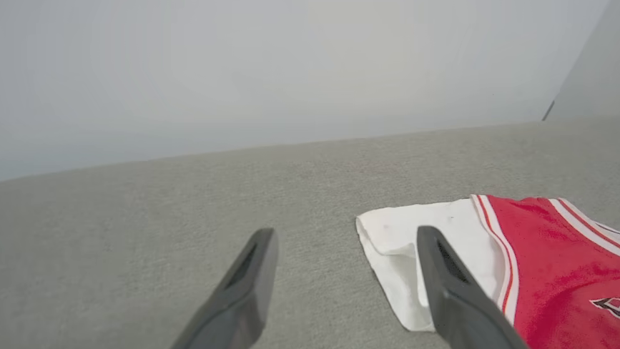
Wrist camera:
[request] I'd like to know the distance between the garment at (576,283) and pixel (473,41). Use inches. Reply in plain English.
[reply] Going straight from the garment at (576,283) to pixel (473,41) covers 16.5 inches.
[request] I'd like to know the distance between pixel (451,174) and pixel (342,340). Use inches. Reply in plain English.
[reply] Going straight from pixel (451,174) to pixel (342,340) covers 8.9 inches.
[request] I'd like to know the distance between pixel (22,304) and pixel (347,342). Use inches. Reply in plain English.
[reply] Going straight from pixel (22,304) to pixel (347,342) covers 9.4 inches.
